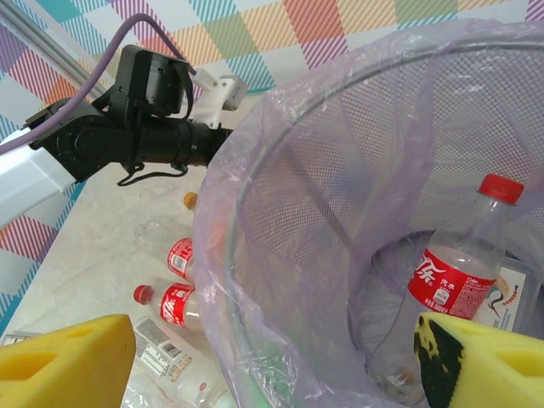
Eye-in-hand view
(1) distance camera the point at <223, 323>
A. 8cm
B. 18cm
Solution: B.
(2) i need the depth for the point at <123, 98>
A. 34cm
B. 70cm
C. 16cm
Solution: A.
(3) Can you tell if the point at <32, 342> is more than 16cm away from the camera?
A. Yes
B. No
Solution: B.
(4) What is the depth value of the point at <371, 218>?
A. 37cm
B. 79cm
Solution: A.
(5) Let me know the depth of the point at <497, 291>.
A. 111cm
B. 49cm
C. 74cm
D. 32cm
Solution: D.
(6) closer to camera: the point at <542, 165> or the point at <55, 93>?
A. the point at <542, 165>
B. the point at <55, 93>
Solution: A.
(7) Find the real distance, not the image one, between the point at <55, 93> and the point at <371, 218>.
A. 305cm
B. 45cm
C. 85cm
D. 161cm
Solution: C.
